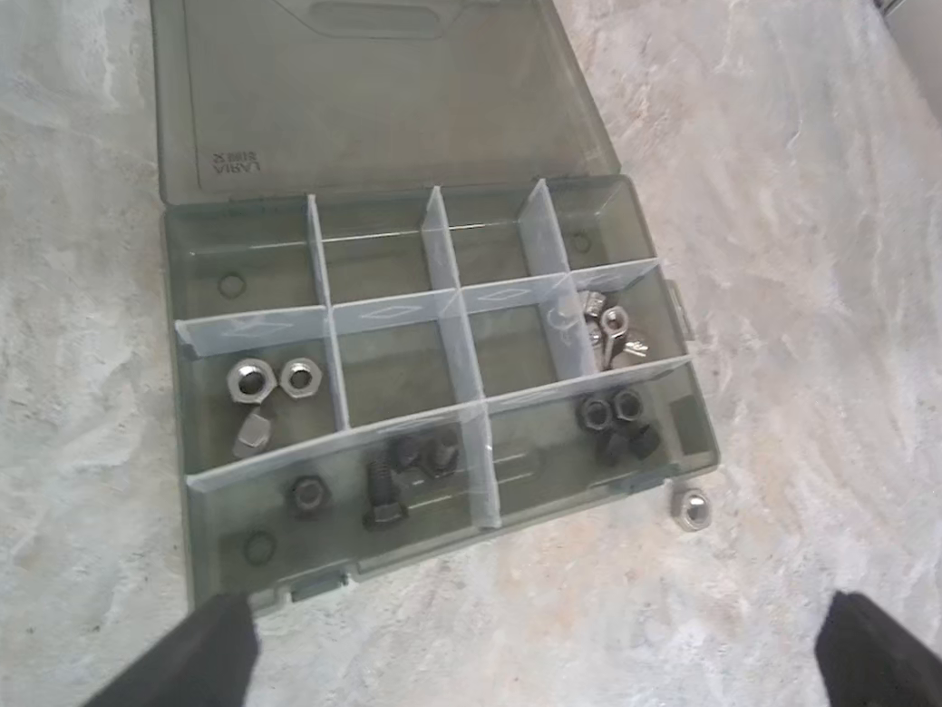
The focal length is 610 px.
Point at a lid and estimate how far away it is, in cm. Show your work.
Location: (332, 74)
Endpoints: (156, 79), (572, 52)
Size in pixels = sqrt((572 - 156)^2 + (79 - 52)^2) = 417 px
Physical size: about 31.1 cm
Distance from the camera = focal length * physical size / size in pixels = 610 * 31.1 / 417 = 45.5 cm
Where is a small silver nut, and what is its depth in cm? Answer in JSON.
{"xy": [688, 498], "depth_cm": 41.3}
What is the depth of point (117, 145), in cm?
37.4
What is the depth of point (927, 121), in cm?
68.0
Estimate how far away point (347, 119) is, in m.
0.433
